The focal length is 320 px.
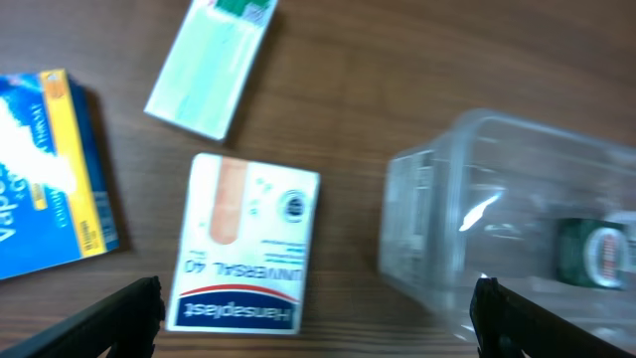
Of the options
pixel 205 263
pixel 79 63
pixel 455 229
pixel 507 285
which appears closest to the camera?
pixel 455 229

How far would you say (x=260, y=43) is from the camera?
232mm

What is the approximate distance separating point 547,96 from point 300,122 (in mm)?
269

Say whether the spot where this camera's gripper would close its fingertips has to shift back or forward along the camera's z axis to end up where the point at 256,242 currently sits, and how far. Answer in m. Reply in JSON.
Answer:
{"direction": "forward", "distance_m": 0.105}

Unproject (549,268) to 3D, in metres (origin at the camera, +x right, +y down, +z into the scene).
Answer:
(0.229, 0.088, 0.317)

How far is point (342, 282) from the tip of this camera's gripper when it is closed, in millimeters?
167

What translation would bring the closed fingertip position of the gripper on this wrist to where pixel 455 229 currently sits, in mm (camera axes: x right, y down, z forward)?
(73, -8, 74)

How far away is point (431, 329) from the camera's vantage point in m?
0.274

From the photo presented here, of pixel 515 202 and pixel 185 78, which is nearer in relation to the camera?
pixel 185 78

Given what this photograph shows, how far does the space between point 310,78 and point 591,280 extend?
1.027 feet

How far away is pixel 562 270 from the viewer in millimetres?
310

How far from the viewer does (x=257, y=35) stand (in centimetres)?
22.3

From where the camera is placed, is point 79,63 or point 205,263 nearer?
point 205,263

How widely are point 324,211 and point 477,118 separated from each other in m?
0.127

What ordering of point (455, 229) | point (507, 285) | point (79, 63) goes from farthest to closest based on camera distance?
1. point (507, 285)
2. point (79, 63)
3. point (455, 229)

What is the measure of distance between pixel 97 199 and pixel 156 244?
4.7cm

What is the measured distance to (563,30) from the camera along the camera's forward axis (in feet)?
1.145

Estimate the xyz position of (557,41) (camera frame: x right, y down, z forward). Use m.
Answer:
(0.259, -0.150, 0.345)

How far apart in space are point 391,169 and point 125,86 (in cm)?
20.6

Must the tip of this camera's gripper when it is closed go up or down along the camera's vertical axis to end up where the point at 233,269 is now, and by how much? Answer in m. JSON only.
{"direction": "down", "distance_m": 0.021}

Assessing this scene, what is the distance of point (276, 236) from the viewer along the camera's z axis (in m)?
0.204

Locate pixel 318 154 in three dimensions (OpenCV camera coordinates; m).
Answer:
(0.000, -0.020, 0.255)

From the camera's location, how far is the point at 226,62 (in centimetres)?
21.5

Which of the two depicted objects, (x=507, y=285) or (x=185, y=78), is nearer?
(x=185, y=78)

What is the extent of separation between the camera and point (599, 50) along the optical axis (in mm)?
363

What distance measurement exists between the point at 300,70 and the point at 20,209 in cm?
19.9

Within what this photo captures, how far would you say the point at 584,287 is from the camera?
0.329 meters
